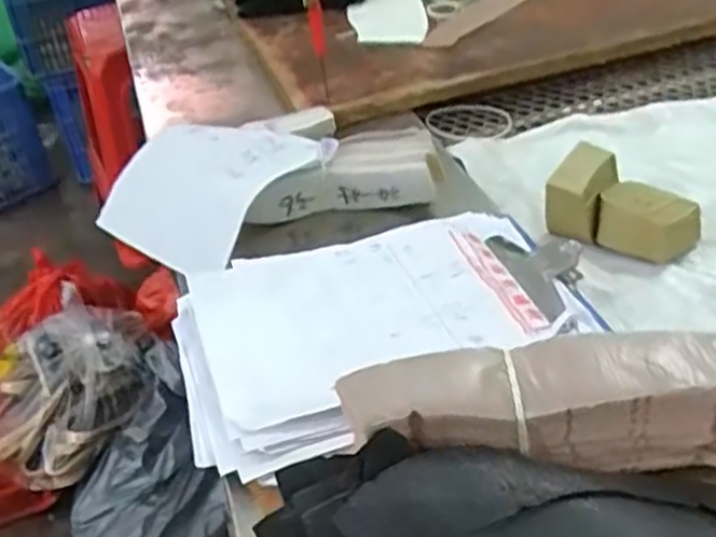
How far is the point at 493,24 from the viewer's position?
2.642 ft

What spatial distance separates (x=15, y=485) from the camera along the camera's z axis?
122.0 cm

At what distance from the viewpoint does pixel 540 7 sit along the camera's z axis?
2.689ft

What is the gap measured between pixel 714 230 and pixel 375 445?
0.344 metres

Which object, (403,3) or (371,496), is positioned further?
(403,3)

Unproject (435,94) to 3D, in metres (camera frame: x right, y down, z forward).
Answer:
(0.069, -0.157, 0.721)

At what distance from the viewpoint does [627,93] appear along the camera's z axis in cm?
74.6

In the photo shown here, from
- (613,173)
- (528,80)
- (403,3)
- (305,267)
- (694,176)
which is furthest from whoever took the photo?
(403,3)

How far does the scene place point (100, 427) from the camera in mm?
1188

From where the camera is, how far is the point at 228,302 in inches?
19.27

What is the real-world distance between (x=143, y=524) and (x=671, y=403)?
97.3cm

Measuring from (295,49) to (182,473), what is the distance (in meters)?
0.674

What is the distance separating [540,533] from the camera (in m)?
0.317

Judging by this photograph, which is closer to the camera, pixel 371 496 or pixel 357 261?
pixel 371 496

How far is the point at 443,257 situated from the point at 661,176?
0.211 metres

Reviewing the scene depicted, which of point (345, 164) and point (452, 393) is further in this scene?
point (345, 164)

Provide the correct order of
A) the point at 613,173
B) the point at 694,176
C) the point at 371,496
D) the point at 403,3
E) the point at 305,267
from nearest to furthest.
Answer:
the point at 371,496, the point at 305,267, the point at 613,173, the point at 694,176, the point at 403,3

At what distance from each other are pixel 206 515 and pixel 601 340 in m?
0.922

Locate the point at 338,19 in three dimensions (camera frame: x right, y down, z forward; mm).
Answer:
(-23, -278, 887)

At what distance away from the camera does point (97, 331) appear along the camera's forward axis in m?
1.248

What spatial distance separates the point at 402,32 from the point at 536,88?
0.151 metres

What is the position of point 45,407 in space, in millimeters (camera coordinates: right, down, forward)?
(-478, 213, 1177)

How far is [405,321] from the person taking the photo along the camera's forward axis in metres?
0.464
